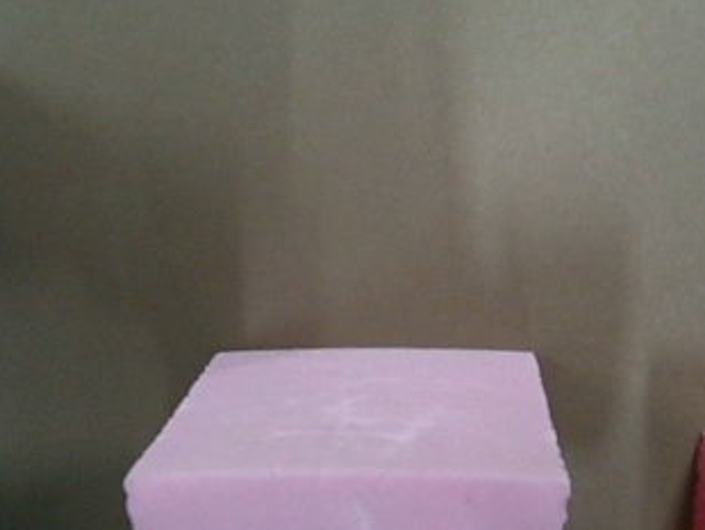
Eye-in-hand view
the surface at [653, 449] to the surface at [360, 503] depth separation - 5.4 centimeters
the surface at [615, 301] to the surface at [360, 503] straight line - 7.5 centimeters
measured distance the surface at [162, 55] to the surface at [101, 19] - 1.4 centimeters
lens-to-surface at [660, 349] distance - 17.0 centimeters
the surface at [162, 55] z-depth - 17.1 centimeters
